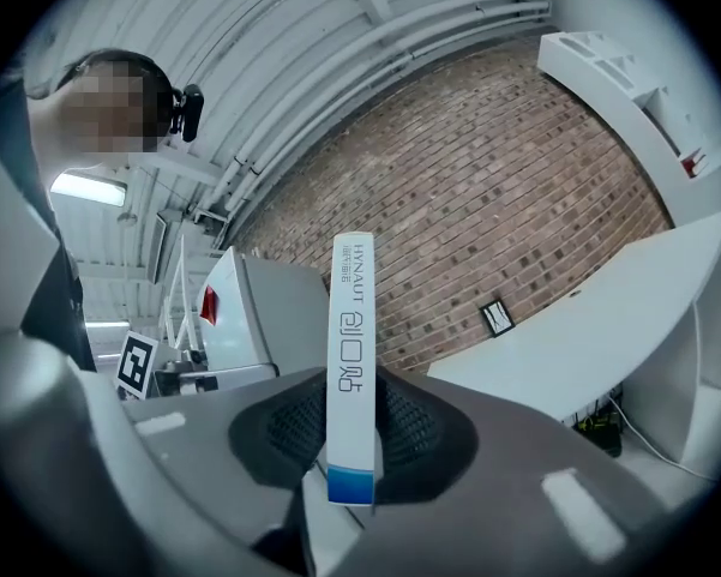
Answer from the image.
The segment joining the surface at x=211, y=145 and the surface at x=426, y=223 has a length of 195.8 cm.
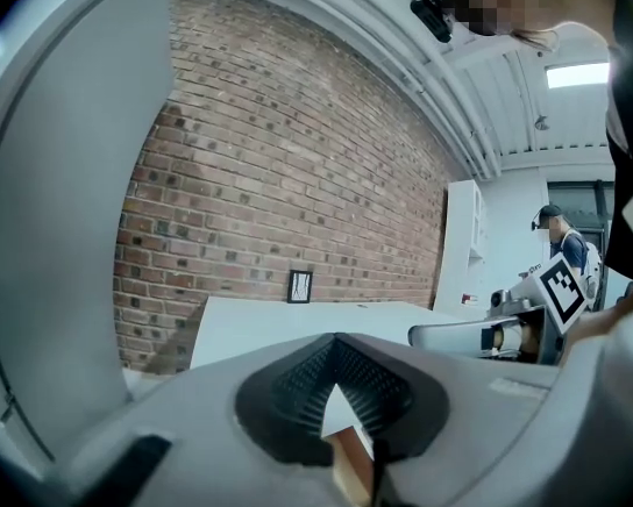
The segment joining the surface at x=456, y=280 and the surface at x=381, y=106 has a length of 157.4 cm.
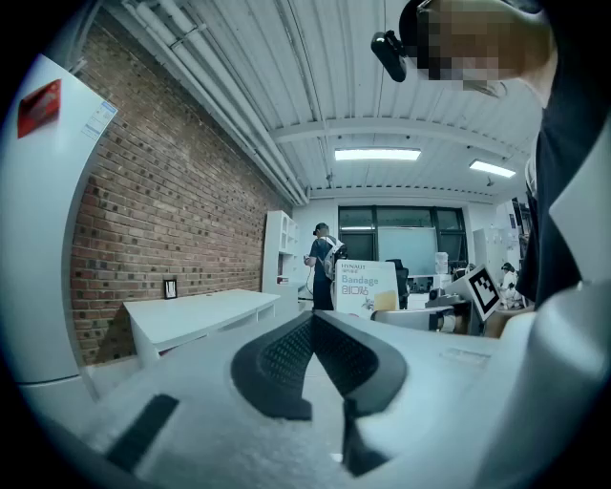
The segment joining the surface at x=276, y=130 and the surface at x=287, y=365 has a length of 244.9 cm.
